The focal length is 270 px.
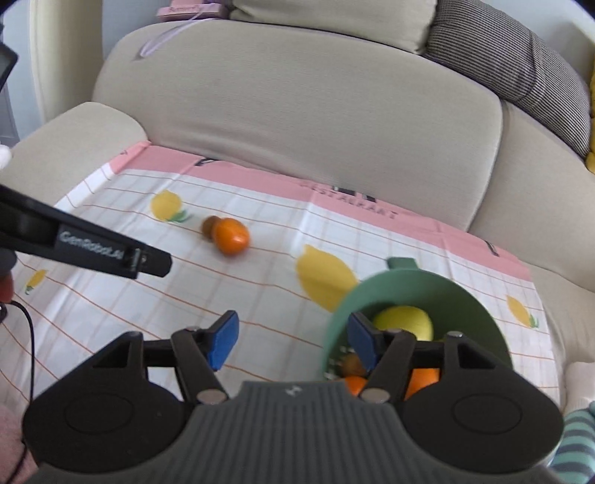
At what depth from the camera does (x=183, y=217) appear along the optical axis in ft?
1.218

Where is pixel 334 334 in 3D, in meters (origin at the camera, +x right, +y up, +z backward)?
(0.034, -0.070, -0.224)

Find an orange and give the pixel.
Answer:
(422, 379)

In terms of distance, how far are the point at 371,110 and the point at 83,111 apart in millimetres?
672

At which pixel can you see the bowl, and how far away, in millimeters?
(479, 317), 235 millimeters

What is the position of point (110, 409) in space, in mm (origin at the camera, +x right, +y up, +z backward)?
(-41, -36, -45)

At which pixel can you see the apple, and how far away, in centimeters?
(405, 319), 23.7 centimeters

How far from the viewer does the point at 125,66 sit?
481 millimetres

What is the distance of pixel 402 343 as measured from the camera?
84 mm

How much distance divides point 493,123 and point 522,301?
346 mm

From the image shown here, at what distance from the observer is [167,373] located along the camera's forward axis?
22.1 centimetres

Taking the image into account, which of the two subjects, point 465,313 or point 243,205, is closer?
point 465,313

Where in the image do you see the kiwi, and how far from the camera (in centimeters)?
(209, 225), 33.8 centimeters

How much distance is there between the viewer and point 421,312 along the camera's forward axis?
244 millimetres

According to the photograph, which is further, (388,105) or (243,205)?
(388,105)

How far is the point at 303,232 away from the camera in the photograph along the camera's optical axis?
1.240 feet

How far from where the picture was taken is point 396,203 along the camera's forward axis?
1.677 feet

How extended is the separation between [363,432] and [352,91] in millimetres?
522

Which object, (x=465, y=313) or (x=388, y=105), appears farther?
(x=388, y=105)

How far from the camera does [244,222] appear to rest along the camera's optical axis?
1.246 feet

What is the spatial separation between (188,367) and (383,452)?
54 mm
